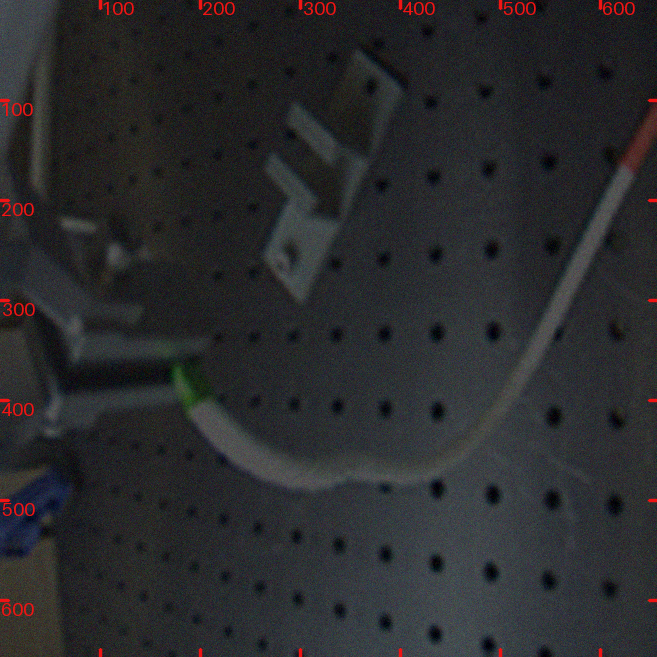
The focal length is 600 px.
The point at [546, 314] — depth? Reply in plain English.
Roughly 8.1 inches from the viewpoint.

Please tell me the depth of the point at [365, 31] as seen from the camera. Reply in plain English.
Approximately 10.4 inches.

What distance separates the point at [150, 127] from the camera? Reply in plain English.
Approximately 13.8 inches.

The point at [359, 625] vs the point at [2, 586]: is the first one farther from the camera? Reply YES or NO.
NO

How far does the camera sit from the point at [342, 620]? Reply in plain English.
Estimated at 10.7 inches.

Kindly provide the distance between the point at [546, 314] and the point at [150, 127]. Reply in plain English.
About 10.0 inches.

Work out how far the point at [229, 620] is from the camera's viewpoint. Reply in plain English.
It's about 12.4 inches away.

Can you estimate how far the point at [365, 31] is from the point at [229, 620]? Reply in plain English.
Straight line: 9.6 inches.

